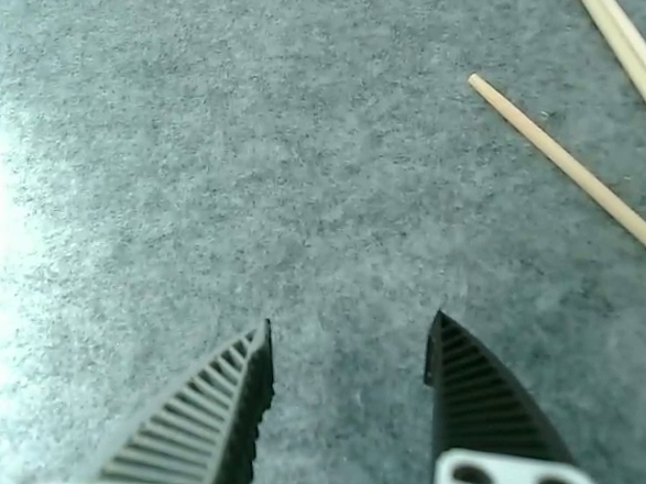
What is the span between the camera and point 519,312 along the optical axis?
15.2 cm

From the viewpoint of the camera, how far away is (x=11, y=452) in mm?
156

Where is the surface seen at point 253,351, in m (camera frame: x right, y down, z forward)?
(-0.016, 0.025, 0.111)

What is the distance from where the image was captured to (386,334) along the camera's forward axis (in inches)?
6.11

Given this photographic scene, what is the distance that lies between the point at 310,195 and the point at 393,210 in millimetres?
30

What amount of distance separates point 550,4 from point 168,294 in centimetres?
18.5

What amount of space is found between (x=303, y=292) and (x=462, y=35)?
0.12 m

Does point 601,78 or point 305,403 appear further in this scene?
point 601,78

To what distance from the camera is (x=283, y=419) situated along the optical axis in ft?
0.49

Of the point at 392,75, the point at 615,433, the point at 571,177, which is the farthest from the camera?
the point at 392,75

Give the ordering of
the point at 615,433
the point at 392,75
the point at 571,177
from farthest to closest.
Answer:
the point at 392,75 > the point at 571,177 > the point at 615,433

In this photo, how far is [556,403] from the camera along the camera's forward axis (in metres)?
0.14

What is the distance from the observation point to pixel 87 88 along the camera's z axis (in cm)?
21.8

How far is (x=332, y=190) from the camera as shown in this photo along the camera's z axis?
0.588 feet

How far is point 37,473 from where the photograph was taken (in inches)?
5.99

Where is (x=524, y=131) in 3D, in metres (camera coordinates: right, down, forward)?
(0.071, -0.039, 0.176)

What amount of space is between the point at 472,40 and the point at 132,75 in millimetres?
143

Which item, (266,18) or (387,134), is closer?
(387,134)

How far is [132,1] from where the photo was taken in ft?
0.78

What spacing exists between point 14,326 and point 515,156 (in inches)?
7.28

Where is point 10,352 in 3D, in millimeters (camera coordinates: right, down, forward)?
(-107, 38, 170)

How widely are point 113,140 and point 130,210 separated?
36 millimetres

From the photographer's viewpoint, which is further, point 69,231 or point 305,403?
point 69,231
